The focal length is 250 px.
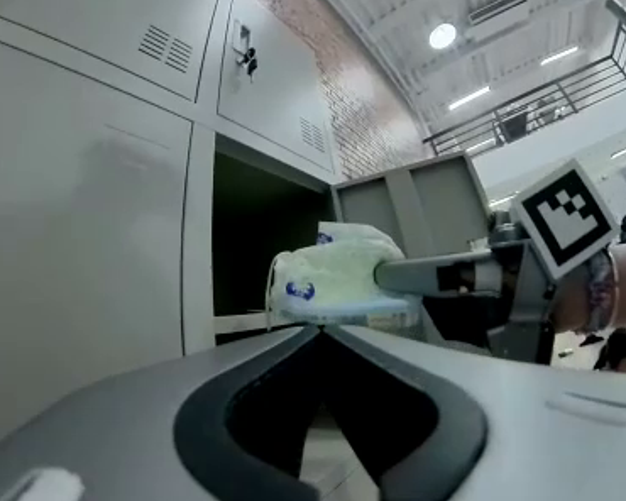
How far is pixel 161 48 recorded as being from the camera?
225 mm

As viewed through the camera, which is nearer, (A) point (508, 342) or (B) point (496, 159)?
(A) point (508, 342)

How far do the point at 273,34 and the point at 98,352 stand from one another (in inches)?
24.72

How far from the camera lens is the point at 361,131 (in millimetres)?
1925

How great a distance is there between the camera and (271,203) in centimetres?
50.0

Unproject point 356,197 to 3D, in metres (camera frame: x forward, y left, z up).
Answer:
(0.456, -0.080, 0.097)

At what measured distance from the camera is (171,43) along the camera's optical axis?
237mm

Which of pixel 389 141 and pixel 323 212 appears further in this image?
pixel 389 141

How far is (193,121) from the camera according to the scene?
0.253 meters

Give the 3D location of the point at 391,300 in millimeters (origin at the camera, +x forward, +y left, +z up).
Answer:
(217, -67, -44)

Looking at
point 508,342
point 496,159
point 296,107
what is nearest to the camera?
point 508,342

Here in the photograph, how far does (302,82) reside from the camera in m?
0.482

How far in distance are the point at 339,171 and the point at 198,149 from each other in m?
0.311

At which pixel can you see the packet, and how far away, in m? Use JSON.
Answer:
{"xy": [340, 281], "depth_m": 0.238}

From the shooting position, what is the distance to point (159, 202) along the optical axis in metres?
0.210

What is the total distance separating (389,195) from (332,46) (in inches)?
96.68

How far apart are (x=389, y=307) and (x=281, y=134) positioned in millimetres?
312

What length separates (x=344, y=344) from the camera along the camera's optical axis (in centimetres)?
9.3
